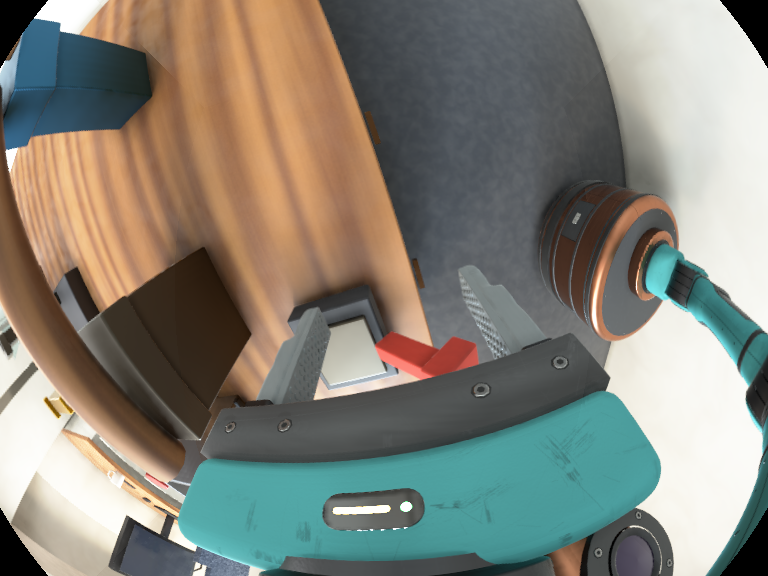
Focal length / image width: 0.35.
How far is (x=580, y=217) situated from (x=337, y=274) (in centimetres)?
92.9

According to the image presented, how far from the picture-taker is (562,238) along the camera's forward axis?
82.0 centimetres

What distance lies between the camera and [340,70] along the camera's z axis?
144mm

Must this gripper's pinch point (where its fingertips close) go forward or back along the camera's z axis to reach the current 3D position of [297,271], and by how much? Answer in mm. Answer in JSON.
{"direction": "forward", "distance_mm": 57}

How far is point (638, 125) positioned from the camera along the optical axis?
64.9 cm

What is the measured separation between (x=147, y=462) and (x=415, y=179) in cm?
100.5

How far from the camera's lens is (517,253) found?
105.9 centimetres

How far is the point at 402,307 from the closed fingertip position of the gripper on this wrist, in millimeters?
76

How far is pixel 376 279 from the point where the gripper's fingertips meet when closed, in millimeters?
65

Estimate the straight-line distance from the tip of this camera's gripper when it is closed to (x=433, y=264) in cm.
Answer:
94.3

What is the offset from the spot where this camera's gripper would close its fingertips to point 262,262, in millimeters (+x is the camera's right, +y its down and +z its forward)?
(-105, -30, 52)

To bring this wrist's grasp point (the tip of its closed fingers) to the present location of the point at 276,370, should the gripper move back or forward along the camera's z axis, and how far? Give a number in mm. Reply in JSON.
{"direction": "back", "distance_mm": 47}

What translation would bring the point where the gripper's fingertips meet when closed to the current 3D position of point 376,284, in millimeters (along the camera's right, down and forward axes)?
(-10, -11, 65)

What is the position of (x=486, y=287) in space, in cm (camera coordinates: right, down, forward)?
(4.6, 0.0, 11.5)

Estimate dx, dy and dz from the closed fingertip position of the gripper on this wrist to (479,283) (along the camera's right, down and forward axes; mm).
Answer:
(41, -11, -31)

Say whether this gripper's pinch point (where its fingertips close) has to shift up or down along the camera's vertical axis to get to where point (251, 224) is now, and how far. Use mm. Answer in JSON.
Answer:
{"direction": "up", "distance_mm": 59}

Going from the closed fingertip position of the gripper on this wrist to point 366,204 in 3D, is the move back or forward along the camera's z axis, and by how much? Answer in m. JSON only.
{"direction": "forward", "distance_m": 0.036}

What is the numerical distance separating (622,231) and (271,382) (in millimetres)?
930

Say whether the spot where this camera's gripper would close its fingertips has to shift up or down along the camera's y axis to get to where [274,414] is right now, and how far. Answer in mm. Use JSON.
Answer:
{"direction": "down", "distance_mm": 27}

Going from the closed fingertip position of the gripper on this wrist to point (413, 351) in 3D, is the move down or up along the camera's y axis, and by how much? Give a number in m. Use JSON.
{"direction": "down", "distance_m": 0.035}
